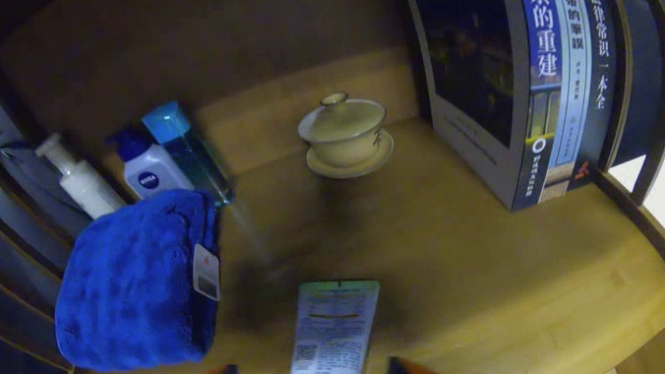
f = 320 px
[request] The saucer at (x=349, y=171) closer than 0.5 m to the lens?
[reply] Yes.
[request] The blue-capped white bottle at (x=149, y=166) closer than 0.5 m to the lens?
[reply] Yes.
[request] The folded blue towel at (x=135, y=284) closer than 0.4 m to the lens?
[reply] Yes.
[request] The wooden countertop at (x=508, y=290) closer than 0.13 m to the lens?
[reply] No.
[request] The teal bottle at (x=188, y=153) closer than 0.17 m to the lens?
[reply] No.
